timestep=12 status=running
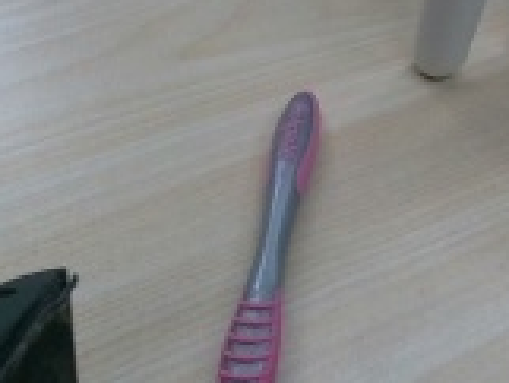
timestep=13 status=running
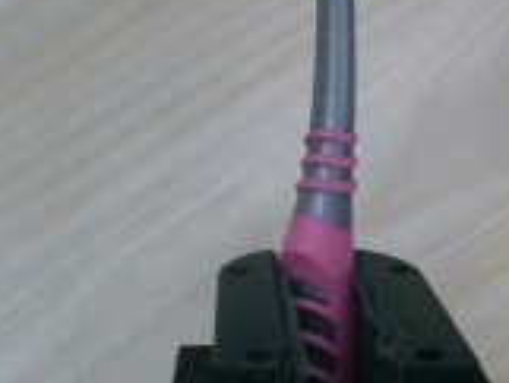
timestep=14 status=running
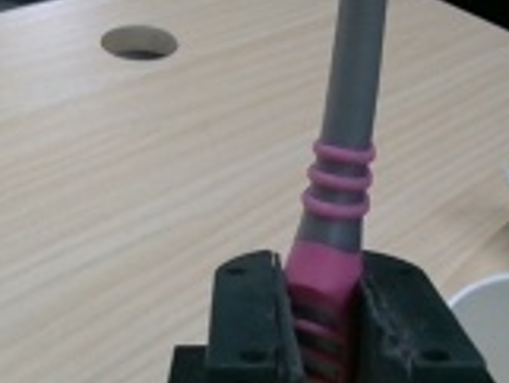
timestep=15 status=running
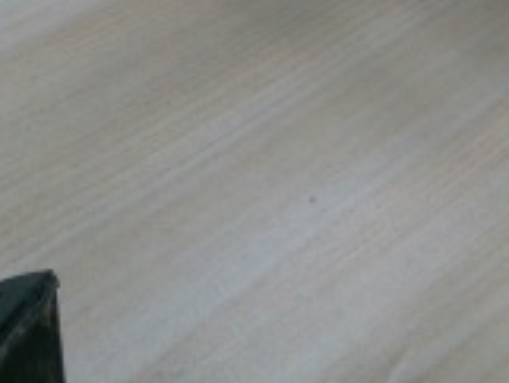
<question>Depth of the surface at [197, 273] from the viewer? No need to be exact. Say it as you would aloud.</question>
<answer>one hundred thirty millimetres</answer>
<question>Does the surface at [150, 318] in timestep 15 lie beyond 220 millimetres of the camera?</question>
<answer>nope</answer>
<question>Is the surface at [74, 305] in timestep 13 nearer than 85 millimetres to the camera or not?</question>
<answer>nope</answer>
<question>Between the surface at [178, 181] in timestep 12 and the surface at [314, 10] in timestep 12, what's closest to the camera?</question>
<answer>the surface at [178, 181] in timestep 12</answer>
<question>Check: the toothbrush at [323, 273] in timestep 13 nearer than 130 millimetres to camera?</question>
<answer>yep</answer>
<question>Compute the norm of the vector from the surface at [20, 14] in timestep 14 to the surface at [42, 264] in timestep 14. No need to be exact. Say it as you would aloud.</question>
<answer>two hundred forty-eight millimetres</answer>
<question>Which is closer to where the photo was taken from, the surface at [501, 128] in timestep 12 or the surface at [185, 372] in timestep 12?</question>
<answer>the surface at [185, 372] in timestep 12</answer>
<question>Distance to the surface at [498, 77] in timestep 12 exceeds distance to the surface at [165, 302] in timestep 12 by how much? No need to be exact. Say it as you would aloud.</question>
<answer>sixty-seven millimetres</answer>
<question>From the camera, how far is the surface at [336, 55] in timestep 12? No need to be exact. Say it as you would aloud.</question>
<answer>two hundred thirty-eight millimetres</answer>
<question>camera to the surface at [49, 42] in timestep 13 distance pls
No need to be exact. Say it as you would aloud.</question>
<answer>two hundred one millimetres</answer>
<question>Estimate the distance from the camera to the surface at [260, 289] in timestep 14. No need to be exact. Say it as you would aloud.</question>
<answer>ninety-three millimetres</answer>
